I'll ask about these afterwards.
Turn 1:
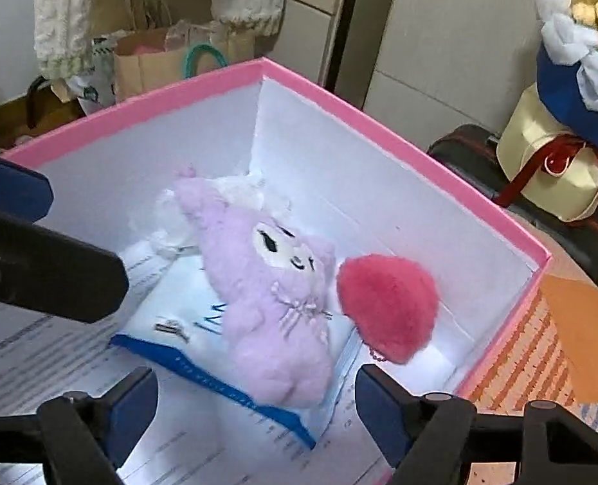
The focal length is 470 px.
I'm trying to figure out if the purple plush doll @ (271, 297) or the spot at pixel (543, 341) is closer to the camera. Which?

The purple plush doll @ (271, 297).

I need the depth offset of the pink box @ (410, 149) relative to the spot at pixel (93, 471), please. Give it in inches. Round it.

7 inches.

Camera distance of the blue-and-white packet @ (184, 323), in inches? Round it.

10 inches.

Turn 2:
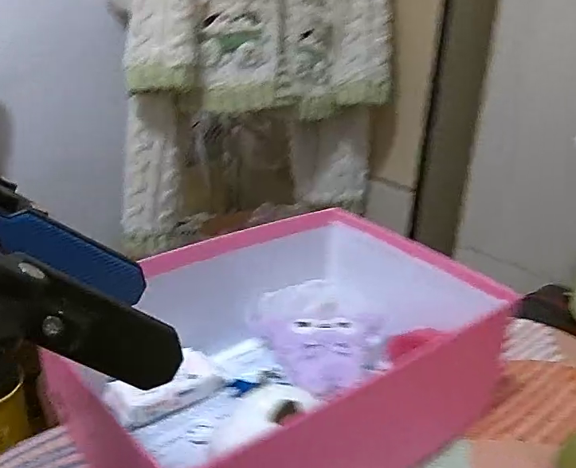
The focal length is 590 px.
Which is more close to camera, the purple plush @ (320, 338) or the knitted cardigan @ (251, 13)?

The purple plush.

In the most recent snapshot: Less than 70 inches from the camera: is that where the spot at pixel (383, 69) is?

Yes.

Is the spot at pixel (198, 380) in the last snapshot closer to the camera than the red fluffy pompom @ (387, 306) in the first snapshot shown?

No.

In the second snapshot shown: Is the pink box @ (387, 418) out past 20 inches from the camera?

No.

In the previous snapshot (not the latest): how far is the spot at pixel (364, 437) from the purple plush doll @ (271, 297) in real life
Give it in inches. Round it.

4 inches.

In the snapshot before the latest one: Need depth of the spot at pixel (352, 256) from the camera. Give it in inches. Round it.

12 inches.

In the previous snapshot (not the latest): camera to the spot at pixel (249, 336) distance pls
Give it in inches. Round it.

8 inches.

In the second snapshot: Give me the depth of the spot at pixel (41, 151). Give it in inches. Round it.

61 inches.

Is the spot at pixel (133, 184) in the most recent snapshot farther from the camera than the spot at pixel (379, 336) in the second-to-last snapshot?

Yes.

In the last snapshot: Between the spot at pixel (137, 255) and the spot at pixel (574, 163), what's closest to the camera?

The spot at pixel (574, 163).

